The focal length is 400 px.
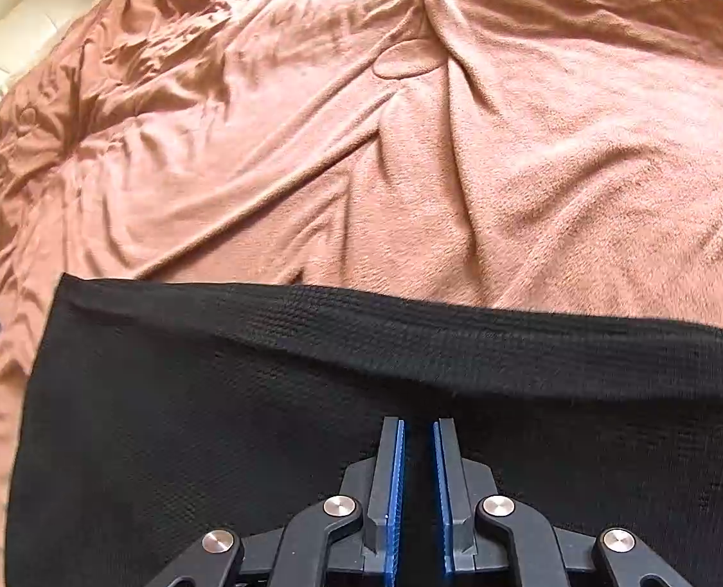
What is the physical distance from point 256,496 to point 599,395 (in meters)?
0.14

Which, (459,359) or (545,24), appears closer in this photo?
(459,359)

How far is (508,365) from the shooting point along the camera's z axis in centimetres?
12.5

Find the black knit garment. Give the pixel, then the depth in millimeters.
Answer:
(357, 410), 144 millimeters

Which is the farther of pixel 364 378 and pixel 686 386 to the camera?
pixel 364 378

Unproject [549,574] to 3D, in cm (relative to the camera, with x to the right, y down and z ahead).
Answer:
(3.1, 4.9, 5.3)

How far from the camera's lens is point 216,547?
0.07 m

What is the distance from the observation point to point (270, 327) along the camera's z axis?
0.17 meters

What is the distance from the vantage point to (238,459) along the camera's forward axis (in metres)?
0.16

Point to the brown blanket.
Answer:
(486, 153)

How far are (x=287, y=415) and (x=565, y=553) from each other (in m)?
0.12

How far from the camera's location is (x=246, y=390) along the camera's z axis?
0.17 metres

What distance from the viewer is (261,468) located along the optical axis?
0.15 meters

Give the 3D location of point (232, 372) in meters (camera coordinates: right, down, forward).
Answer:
(-0.058, 0.034, 0.172)

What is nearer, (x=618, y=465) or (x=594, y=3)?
(x=618, y=465)

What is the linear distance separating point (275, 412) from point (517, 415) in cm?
9.4

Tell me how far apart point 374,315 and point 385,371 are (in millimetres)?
21

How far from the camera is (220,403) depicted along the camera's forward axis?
6.77 inches

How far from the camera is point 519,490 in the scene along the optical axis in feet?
0.38
